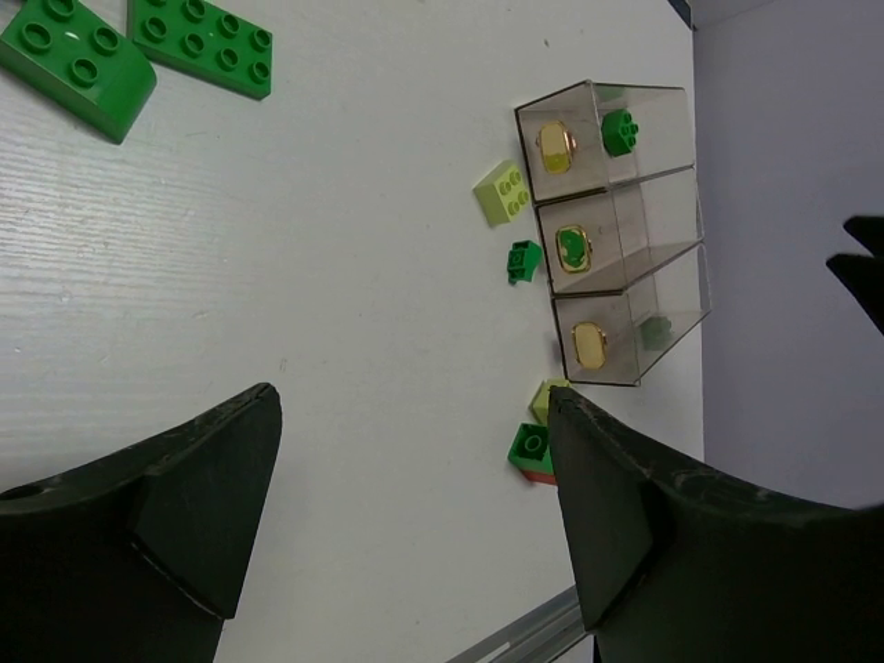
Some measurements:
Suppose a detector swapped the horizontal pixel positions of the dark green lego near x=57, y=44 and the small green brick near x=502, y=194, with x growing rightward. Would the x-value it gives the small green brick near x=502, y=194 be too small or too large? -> too small
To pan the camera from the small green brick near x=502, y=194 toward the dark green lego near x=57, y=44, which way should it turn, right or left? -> left
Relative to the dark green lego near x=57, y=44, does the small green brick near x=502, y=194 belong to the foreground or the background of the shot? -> the background
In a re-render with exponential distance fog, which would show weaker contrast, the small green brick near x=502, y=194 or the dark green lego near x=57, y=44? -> the small green brick
